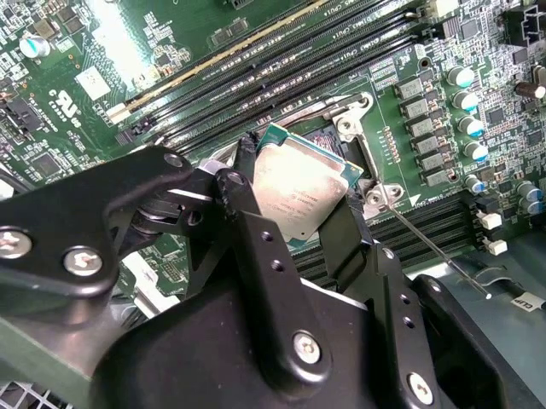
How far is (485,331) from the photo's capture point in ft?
0.575

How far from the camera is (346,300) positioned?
9.4cm

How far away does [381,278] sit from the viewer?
103mm

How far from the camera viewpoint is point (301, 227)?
0.157m

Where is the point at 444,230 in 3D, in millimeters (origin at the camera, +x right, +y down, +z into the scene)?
(103, 17, 201)

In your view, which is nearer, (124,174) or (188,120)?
(124,174)

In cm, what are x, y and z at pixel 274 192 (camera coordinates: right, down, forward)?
(0.1, -0.5, 14.7)

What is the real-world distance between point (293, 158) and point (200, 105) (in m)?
0.059

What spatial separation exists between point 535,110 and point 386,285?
140 millimetres

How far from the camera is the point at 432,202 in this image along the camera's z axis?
0.195 m

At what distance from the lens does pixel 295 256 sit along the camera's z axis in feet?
0.696

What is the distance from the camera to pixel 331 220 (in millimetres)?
151

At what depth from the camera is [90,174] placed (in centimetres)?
8.2

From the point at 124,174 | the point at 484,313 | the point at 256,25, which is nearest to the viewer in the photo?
the point at 124,174

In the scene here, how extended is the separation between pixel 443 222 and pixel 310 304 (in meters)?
0.156

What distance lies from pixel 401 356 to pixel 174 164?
7.9cm

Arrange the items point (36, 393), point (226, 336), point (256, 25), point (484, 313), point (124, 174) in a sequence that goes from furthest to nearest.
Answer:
point (36, 393), point (484, 313), point (256, 25), point (124, 174), point (226, 336)

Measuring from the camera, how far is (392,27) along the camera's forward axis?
0.149 m

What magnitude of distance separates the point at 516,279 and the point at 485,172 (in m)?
0.065

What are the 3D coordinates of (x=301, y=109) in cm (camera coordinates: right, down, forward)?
(1.5, -4.7, 16.8)

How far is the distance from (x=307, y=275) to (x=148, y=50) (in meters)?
0.157

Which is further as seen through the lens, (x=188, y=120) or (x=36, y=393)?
(x=36, y=393)

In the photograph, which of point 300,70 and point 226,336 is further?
point 300,70
